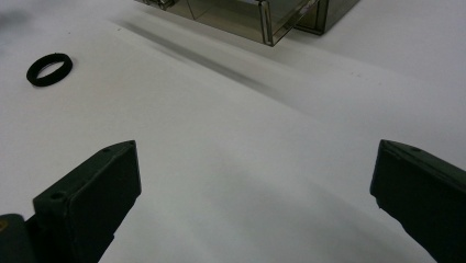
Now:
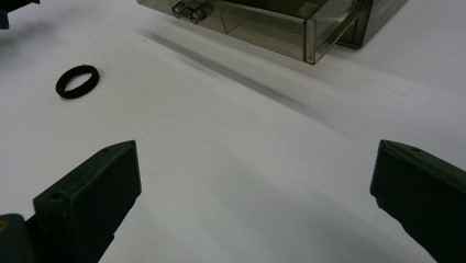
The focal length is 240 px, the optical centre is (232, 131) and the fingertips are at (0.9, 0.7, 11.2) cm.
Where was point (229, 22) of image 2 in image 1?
[196, 9]
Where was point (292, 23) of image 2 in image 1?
[252, 7]
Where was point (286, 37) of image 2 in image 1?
[249, 23]
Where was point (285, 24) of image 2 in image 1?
[247, 10]
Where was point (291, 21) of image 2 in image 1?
[248, 3]
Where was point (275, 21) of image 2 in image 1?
[238, 7]
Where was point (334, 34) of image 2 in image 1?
[292, 19]
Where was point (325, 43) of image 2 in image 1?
[284, 26]
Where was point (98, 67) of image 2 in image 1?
[71, 55]
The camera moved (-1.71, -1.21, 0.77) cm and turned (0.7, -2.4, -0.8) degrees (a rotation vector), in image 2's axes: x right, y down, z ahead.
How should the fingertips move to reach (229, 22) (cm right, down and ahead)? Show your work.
Match in image 1: (196, 9)
Lens distortion: small
Corrected for the turn = (196, 9) rotated by (-0.7, 2.4, 0.8) degrees = (208, 13)
Disparity in x = 208 - 229 = -21 px
Pixels from centre = 208 - 232 = -24 px
Depth = (focal length * move right - pixels from centre * move ahead) / disparity = (240 * (-1.71) - (-24) * 0.77) / (-21) = (-410.4 - (-18.48)) / (-21) = -391.92 / (-21) = 18.7 cm
Right of the camera = (x - centre x) * depth / focal length = (229 - 232) * 18.7 / 240 = -0.2 cm
Down from the camera = (y - centre y) * depth / focal length = (22 - 131) * 18.7 / 240 = -8.5 cm
From the fingertips = (right, down, depth) - fingertips = (-0.2, -8.5, 18.7) - (0.9, 0.7, 11.2) = (-1.1, -9.2, 7.5) cm
Between the fingers? no
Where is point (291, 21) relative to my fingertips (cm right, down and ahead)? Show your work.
Match in image 1: (248, 3)
Lens distortion: small
Corrected for the turn = (248, 3) rotated by (-0.7, 2.4, 0.8) degrees = (260, 7)
Disparity in x = 260 - 291 = -31 px
Pixels from centre = 260 - 232 = 28 px
Depth = (focal length * move right - pixels from centre * move ahead) / disparity = (240 * (-1.71) - 28 * 0.77) / (-31) = (-410.4 - 21.56) / (-31) = -431.96 / (-31) = 13.9 cm
Right of the camera = (x - centre x) * depth / focal length = (291 - 232) * 13.9 / 240 = 3.4 cm
Down from the camera = (y - centre y) * depth / focal length = (21 - 131) * 13.9 / 240 = -6.4 cm
From the fingertips = (right, down, depth) - fingertips = (3.4, -6.4, 13.9) - (0.9, 0.7, 11.2) = (2.5, -7.1, 2.7) cm
Between the fingers? no
